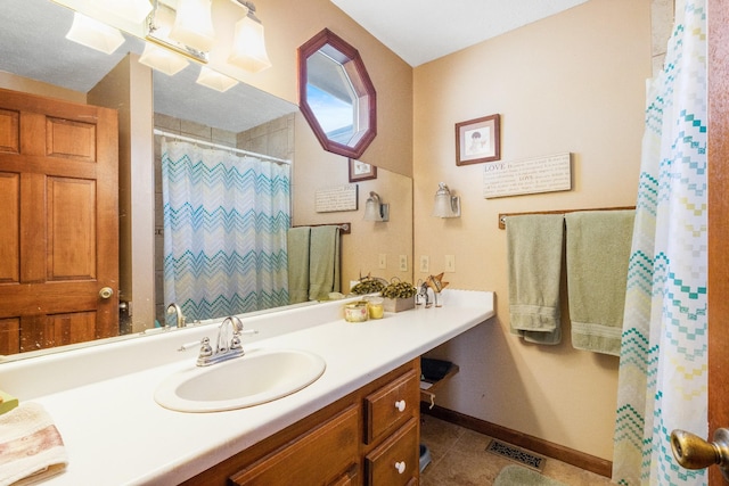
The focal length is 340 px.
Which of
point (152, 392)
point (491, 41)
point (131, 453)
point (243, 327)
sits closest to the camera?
point (131, 453)

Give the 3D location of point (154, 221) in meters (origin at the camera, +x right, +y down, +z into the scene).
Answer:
(-0.67, -0.07, 1.07)

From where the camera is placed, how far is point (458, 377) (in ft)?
6.70

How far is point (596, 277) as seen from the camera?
1525 millimetres

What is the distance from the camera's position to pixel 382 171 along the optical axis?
1.98 m

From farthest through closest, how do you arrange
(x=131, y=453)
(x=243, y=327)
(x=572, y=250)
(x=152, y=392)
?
(x=572, y=250), (x=243, y=327), (x=152, y=392), (x=131, y=453)

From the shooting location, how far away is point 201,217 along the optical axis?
1.21m

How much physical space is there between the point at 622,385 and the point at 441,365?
926 millimetres

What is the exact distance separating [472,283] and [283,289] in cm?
111

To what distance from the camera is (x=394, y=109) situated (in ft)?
6.80

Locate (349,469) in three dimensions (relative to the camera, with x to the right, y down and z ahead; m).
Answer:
(-0.04, 0.64, 0.94)

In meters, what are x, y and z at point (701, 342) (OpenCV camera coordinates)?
(0.57, 0.17, 0.57)

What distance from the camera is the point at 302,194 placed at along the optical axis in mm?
1569

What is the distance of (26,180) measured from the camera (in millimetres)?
819

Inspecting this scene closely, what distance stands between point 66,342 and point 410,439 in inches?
44.2

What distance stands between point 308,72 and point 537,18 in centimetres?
123

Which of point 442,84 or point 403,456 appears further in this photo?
point 442,84

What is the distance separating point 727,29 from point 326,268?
58.5 inches

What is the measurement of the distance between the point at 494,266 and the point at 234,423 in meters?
1.58

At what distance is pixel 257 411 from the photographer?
74 centimetres

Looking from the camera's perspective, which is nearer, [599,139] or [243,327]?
[243,327]

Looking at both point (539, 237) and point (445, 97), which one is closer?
point (539, 237)

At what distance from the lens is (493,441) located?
1.88 meters
